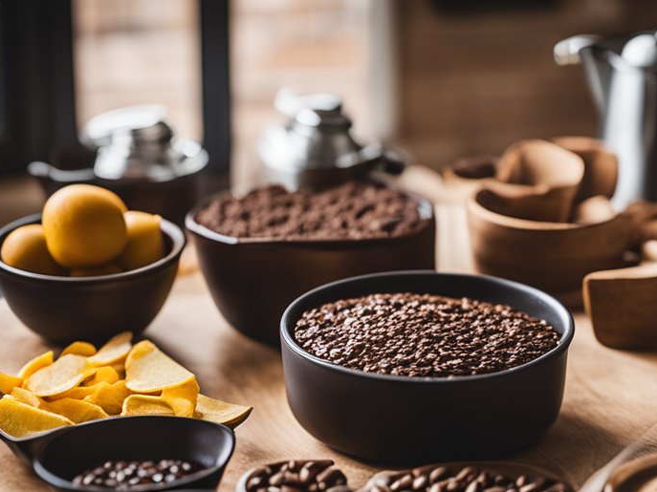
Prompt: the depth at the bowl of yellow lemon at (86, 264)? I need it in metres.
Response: 1.248 m.

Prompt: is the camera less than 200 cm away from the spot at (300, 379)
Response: Yep.

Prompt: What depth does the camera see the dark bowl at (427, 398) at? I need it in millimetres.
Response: 1094 mm.

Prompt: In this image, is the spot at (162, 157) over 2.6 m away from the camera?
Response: Nope.

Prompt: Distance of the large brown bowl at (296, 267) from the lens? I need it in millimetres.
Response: 1247 mm.

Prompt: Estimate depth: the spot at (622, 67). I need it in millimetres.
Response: 1442 mm.

